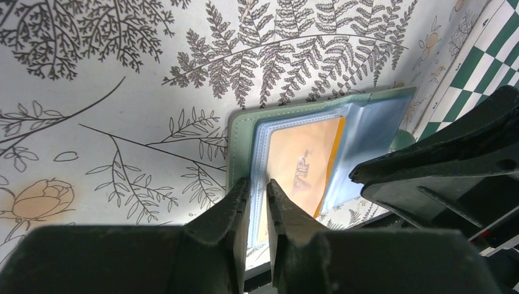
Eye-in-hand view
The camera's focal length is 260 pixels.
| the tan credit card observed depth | 155 millimeters |
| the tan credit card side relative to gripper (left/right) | right |
